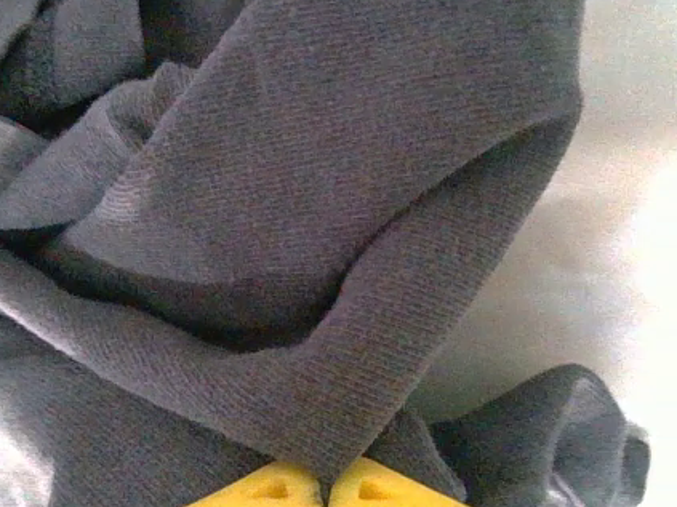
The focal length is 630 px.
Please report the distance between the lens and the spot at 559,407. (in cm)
14.1 cm
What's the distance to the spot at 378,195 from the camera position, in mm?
94 mm
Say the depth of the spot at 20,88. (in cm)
14.2 cm
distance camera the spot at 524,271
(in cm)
16.5 cm
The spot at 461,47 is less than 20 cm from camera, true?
Yep
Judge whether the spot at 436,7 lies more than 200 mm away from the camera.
Nope
